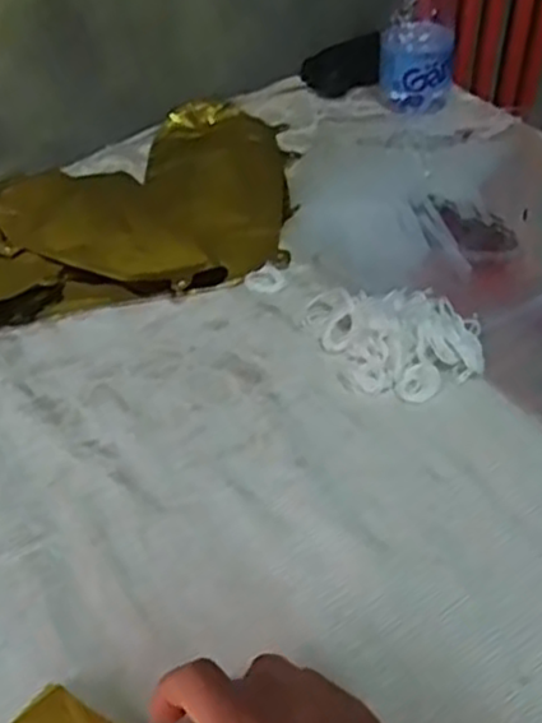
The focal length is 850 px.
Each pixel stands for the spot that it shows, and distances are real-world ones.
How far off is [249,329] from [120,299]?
10.0 centimetres

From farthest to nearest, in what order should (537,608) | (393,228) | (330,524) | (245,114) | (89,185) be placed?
(245,114) > (89,185) > (393,228) > (330,524) > (537,608)

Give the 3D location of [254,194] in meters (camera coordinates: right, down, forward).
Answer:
(-0.013, -0.136, 0.701)

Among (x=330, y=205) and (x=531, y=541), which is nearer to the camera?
(x=531, y=541)

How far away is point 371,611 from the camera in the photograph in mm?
422

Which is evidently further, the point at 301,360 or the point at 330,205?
the point at 330,205

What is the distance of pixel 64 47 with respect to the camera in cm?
70.0

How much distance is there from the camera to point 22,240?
0.660 m

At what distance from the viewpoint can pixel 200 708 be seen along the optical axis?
31.4cm

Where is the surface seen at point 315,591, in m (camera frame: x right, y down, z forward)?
(0.023, 0.118, 0.434)

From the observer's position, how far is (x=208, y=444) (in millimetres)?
518

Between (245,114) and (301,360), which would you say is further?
(245,114)

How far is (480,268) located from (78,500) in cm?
32.8

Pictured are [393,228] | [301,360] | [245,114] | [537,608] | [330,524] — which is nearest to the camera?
[537,608]

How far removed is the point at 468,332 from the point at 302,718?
0.292 meters

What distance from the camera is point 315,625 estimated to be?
0.418 metres

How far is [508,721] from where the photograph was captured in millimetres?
371

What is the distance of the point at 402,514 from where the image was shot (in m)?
0.466

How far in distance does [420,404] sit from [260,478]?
0.366 feet

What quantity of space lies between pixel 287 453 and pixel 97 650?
15.9 centimetres

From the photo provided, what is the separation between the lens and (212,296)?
618 mm

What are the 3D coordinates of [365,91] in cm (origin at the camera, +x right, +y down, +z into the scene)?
(8.8, -25.2, 80.6)

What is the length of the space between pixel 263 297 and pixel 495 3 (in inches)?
20.40
